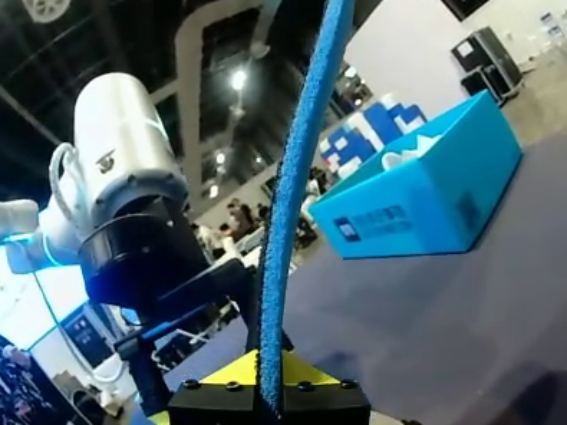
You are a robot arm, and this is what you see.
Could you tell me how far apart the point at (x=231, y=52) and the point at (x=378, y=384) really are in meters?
7.03

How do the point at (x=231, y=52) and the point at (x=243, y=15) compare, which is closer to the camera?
point at (x=243, y=15)

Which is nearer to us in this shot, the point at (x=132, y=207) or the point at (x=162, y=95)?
point at (x=132, y=207)

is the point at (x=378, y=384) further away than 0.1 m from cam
yes

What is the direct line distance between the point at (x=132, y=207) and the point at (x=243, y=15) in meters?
6.46

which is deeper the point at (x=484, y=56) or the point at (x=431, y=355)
point at (x=484, y=56)

